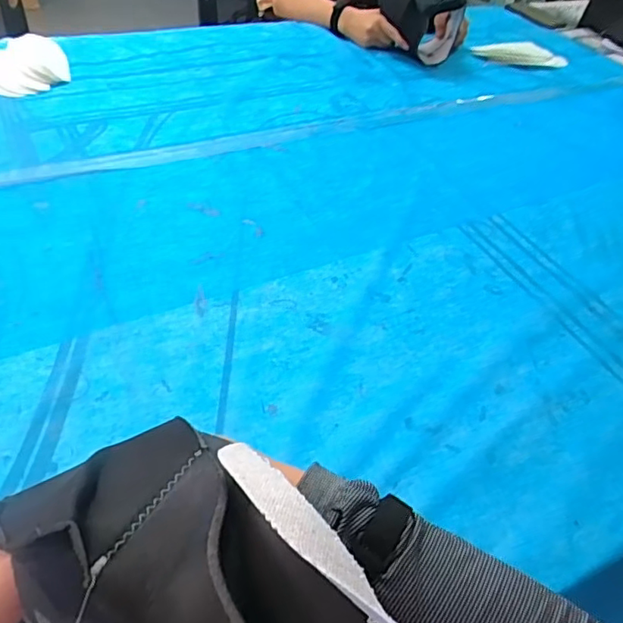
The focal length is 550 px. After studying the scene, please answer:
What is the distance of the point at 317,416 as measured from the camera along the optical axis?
1.720 ft

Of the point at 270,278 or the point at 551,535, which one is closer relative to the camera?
the point at 551,535

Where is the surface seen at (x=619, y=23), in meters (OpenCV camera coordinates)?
(0.716, -0.670, 1.271)

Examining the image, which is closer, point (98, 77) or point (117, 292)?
point (117, 292)

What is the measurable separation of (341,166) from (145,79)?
1.397ft

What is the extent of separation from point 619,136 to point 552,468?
2.318 ft

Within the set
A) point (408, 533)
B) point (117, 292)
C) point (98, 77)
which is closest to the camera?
point (408, 533)

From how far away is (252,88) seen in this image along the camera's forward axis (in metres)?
0.991

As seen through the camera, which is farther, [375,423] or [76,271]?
[76,271]

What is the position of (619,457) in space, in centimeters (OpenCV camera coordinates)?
(30.3, 14.3, 53.8)

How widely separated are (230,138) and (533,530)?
0.693 meters

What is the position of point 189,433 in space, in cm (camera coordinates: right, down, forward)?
(-7.2, 7.3, 32.4)

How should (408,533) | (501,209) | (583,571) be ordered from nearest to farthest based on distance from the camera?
(408,533) < (583,571) < (501,209)

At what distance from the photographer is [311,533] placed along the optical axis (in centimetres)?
22.2

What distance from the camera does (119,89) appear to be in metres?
0.956

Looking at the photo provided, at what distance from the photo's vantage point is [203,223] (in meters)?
0.715

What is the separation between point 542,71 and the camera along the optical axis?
1.168m

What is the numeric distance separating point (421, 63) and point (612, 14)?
1.695 feet

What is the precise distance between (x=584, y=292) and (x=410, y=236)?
229 mm

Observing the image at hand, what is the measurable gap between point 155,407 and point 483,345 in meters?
0.355

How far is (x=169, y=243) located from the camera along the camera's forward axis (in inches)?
26.72

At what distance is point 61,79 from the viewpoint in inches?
37.22

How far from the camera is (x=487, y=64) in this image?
1.181 m
